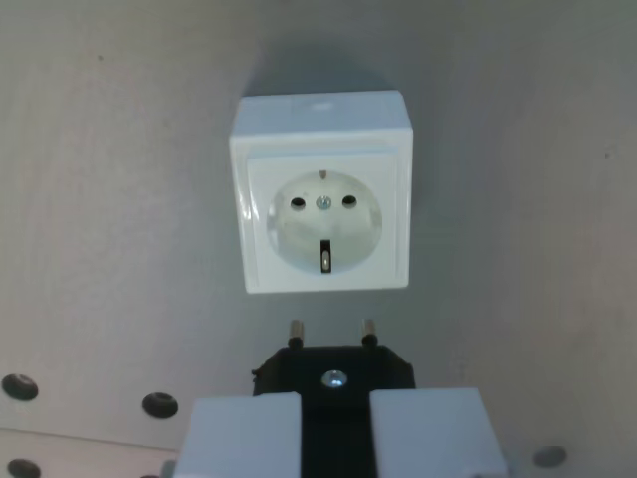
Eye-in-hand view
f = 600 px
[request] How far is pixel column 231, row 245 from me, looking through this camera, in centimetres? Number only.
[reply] 27.0
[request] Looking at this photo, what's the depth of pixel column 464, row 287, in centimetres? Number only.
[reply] 28.1
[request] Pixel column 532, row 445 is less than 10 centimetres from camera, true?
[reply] No
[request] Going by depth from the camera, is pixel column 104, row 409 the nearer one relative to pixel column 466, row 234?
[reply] No
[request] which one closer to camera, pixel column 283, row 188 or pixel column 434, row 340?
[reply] pixel column 283, row 188
